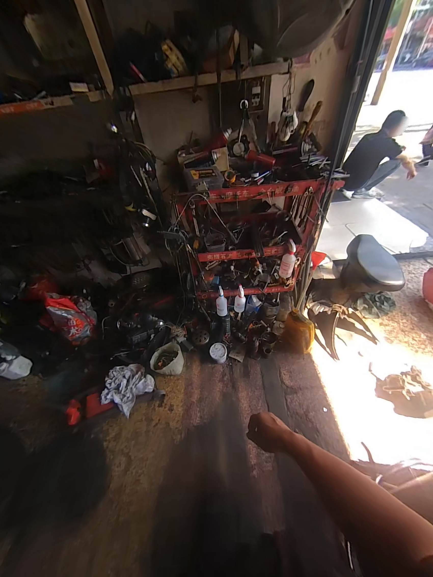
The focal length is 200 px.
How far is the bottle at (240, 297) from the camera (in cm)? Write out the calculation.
Endpoints: (241, 285), (238, 313)
Real size ≈ 19.5 cm
Apparent size = √((241 − 238)² + (313 − 285)²) = 28 px
Depth = focal length × real size / apparent size = 200 × 19.5 / 28 = 139.3 cm
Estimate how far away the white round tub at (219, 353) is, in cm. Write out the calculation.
Endpoints: (218, 342), (218, 364)
Real size ≈ 15.9 cm
Apparent size = 364 − 342 = 22 px
Depth = focal length × real size / apparent size = 200 × 15.9 / 22 = 144.5 cm
